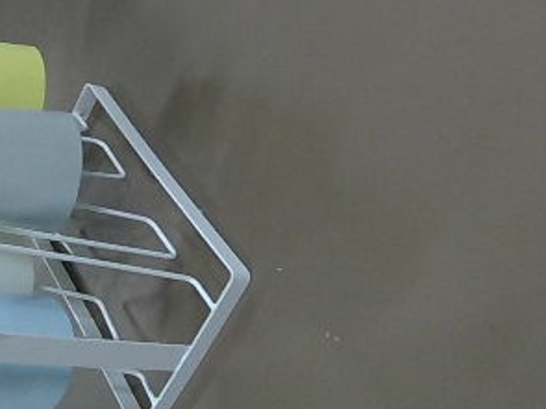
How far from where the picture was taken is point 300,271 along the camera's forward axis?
46.7 cm

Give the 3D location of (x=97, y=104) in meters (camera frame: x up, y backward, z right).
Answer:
(0.076, -0.639, -0.133)

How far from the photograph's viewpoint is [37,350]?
0.44m

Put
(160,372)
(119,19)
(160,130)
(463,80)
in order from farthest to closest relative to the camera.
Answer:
(119,19) > (160,130) > (160,372) > (463,80)

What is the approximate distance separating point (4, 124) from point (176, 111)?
0.431ft

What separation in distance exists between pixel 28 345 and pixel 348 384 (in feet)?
0.54

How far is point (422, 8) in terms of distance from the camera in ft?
1.42

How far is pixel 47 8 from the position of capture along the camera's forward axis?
72.0 centimetres

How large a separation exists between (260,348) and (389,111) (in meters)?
0.15

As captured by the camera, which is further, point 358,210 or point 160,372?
point 160,372

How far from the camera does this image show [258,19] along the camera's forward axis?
1.706 feet

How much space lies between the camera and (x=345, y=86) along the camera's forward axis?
0.46 m

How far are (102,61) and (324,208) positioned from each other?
0.26m

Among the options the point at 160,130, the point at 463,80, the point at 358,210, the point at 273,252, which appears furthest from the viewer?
the point at 160,130

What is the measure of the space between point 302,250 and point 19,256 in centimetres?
18.5

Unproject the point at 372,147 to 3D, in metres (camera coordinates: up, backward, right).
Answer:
(0.029, -0.444, 0.050)

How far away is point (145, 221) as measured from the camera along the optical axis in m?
0.55

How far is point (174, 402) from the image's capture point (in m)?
0.53

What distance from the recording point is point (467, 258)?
397 millimetres

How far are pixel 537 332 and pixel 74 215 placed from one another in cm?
37.7

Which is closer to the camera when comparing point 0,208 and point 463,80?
point 463,80

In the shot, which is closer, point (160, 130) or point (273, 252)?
point (273, 252)

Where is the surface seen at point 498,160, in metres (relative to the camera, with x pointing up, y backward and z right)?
(0.020, -0.393, 0.099)
